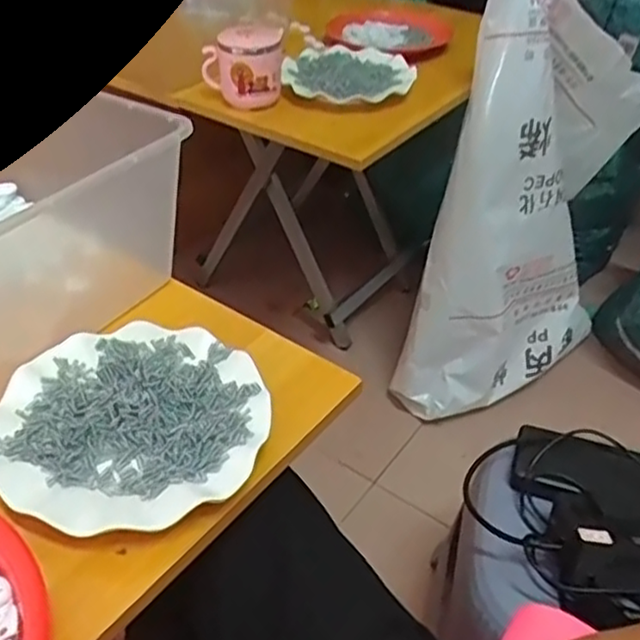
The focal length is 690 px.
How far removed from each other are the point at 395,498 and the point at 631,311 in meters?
0.47

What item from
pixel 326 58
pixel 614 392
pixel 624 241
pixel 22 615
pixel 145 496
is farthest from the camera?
pixel 624 241

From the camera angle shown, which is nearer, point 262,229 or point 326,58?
point 326,58

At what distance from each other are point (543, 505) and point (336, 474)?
16.74 inches

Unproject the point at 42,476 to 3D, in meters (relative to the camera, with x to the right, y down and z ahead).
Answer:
(-0.174, 0.099, 0.428)

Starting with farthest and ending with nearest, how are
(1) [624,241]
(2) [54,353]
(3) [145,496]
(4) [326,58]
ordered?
1. (1) [624,241]
2. (4) [326,58]
3. (2) [54,353]
4. (3) [145,496]

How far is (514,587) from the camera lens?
0.61 metres

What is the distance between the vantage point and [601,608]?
1.863 feet

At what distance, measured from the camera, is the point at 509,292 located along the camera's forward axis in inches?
39.22

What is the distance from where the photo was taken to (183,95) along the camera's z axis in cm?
87.8

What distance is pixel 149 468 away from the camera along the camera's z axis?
44.2cm

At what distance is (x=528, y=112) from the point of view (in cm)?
84.1

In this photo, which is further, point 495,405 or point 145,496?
point 495,405

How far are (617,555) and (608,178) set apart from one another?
0.76 metres

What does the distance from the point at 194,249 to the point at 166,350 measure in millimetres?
795

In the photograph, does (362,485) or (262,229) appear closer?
(362,485)

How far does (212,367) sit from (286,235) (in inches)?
26.51

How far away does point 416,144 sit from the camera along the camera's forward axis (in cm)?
114.2

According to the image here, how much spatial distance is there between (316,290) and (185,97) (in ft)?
1.38

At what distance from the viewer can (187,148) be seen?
1.12m

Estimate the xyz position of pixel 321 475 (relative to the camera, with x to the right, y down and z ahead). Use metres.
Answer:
(0.002, 0.236, 1.045)

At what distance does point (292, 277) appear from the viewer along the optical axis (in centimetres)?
121.7

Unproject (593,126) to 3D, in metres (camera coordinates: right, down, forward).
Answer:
(0.370, -0.262, 0.948)
